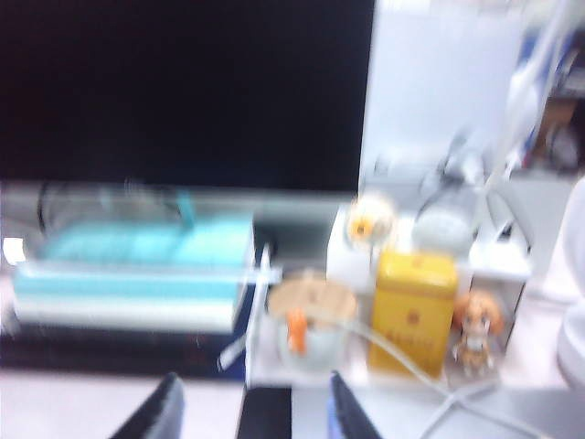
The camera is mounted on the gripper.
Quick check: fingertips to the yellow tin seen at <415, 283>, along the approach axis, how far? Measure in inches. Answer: 11.2
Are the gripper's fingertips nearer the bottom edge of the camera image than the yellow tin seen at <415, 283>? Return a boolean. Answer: true
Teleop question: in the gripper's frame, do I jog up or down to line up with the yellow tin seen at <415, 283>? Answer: down
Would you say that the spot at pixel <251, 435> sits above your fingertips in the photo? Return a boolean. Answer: false
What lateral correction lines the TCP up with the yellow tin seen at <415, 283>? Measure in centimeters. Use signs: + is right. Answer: 12.9
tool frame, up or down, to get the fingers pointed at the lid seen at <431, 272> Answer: down
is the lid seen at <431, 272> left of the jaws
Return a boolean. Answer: false
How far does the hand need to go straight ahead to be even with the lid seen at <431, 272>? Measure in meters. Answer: 0.297
